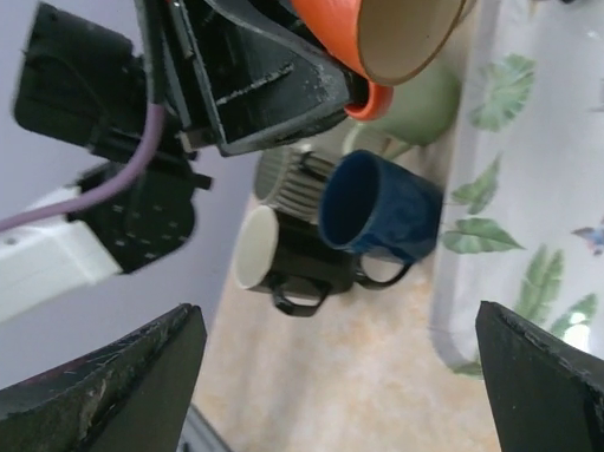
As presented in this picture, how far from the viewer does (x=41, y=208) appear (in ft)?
1.134

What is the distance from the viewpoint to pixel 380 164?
1.377ft

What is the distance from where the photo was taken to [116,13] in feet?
2.534

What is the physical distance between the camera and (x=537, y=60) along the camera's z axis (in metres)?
0.402

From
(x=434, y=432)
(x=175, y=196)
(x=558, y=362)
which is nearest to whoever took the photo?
(x=558, y=362)

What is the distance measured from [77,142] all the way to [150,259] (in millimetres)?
88

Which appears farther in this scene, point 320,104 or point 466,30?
point 466,30

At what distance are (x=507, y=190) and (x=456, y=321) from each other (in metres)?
0.113

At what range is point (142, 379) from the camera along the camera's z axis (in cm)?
10.6

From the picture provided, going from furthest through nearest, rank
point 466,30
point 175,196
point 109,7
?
point 109,7 → point 466,30 → point 175,196

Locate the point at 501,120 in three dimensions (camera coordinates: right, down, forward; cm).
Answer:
(16.8, -8.9, 41.7)

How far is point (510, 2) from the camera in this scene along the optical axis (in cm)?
44.8

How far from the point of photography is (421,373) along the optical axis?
16.78 inches

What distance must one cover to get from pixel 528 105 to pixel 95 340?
2.274ft

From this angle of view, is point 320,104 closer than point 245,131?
Yes

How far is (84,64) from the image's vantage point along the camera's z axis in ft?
0.990

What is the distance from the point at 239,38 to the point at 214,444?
0.611 meters

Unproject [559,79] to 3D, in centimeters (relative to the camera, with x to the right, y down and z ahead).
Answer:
(19.8, -11.3, 37.7)

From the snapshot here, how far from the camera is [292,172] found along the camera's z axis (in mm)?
569

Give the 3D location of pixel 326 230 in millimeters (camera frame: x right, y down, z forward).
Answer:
(24, 4, 463)

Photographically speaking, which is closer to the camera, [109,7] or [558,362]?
[558,362]

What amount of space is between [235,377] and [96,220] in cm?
43.4

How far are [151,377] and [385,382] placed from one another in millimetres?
383
